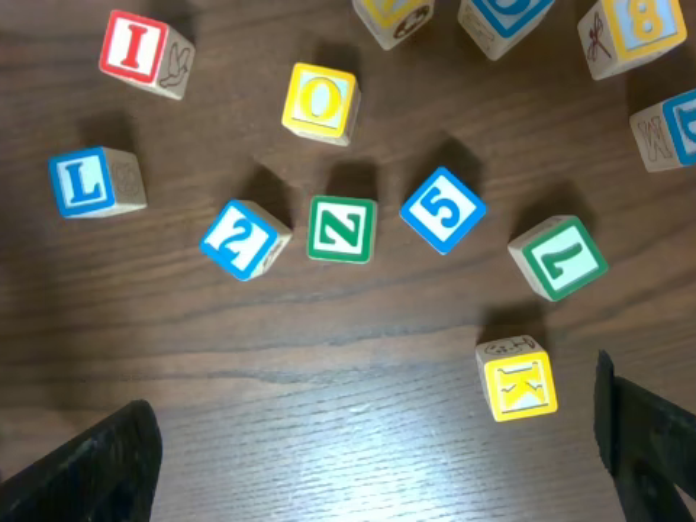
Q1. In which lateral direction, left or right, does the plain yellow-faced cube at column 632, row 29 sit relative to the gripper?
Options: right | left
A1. right

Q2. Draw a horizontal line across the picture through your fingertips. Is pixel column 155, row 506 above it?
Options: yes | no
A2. no

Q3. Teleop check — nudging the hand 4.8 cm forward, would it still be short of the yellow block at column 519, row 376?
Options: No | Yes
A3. Yes

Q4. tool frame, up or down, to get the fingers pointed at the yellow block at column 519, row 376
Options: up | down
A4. down

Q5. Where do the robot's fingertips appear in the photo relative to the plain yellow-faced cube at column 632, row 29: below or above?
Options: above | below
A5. below

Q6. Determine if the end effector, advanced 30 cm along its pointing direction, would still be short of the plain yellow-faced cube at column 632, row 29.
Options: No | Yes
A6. No

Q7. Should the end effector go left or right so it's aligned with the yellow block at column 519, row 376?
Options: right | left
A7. right

